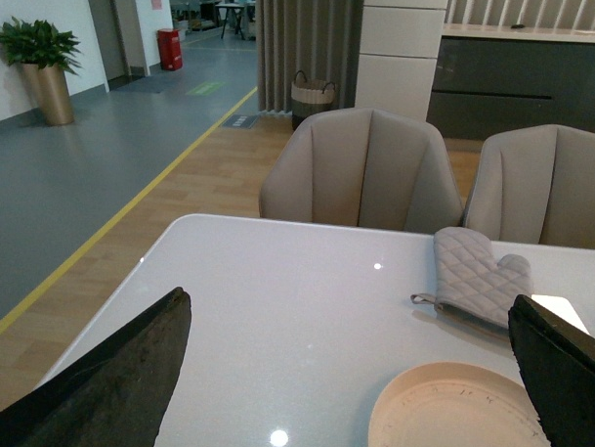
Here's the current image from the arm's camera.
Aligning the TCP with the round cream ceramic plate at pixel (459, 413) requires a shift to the right.
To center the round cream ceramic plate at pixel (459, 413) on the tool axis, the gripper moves 15.6 cm to the right and 33.2 cm down.
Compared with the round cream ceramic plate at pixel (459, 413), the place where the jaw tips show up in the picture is higher.
